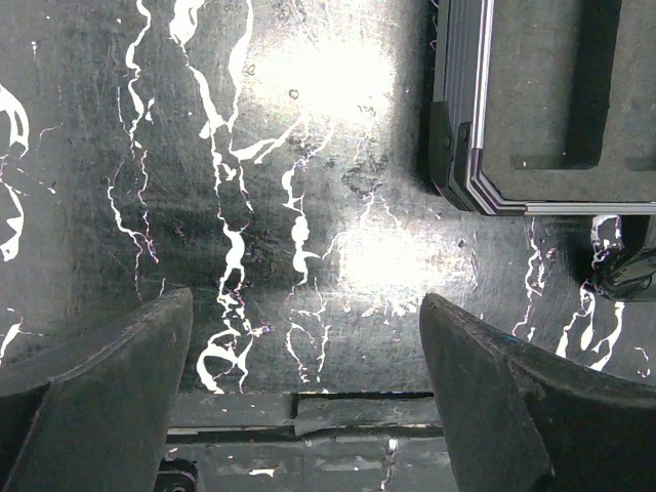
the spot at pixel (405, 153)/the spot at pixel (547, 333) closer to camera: The spot at pixel (405, 153).
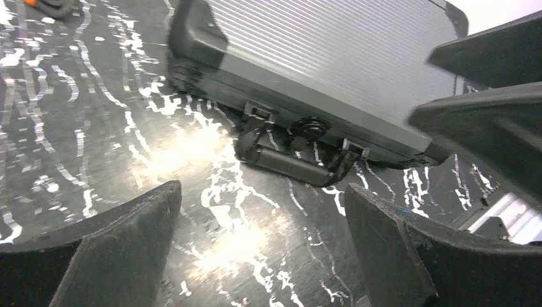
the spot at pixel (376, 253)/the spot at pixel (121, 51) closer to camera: The spot at pixel (376, 253).
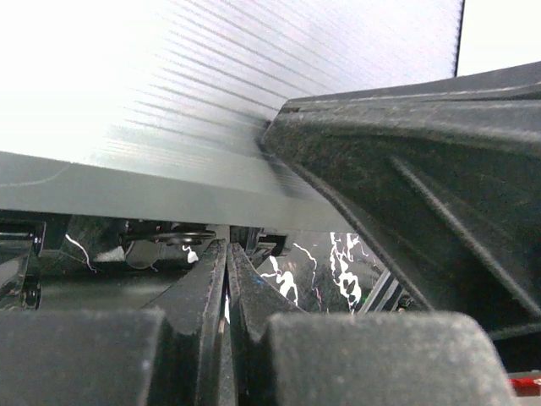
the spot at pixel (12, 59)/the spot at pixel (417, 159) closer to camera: The spot at pixel (12, 59).
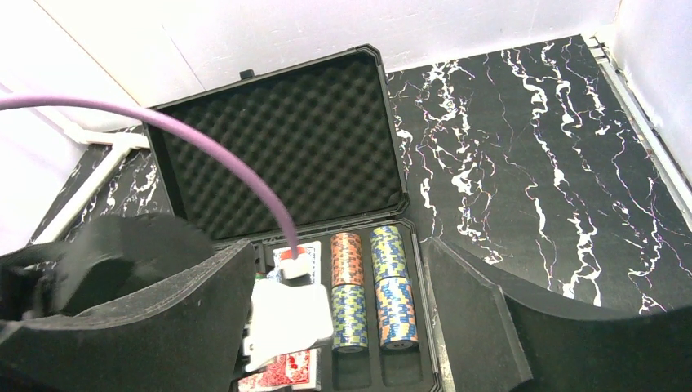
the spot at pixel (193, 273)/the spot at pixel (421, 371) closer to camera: The spot at pixel (193, 273).
